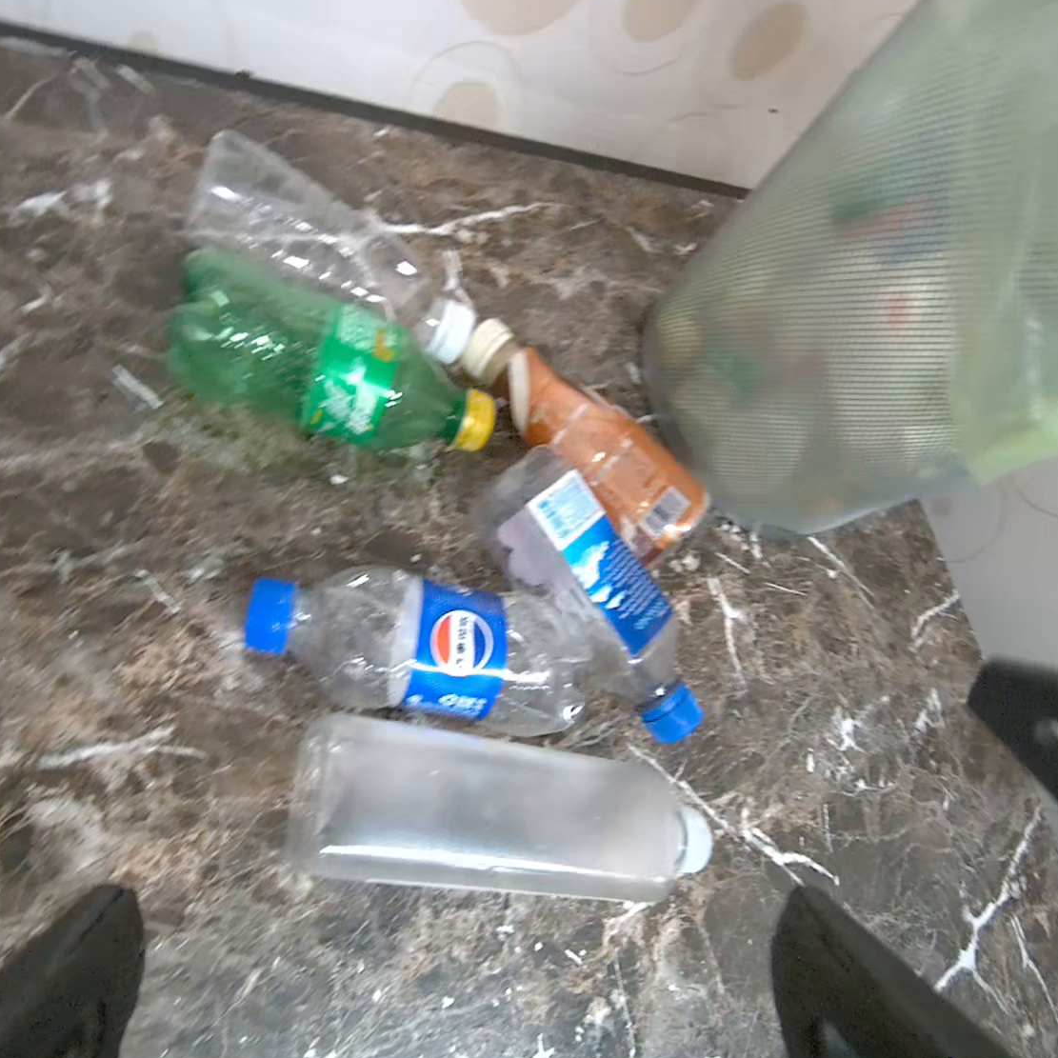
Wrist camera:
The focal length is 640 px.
Q1. Assuming x increases rightward, does the green bottle at (275, 349) have a larger x-coordinate than the image's centre pixel?
A1. no

Q2. If the green bottle at (275, 349) is pushed straight away from the brown bottle at (649, 495), which way does the green bottle at (275, 349) slide in the image, left or right?
A2. left

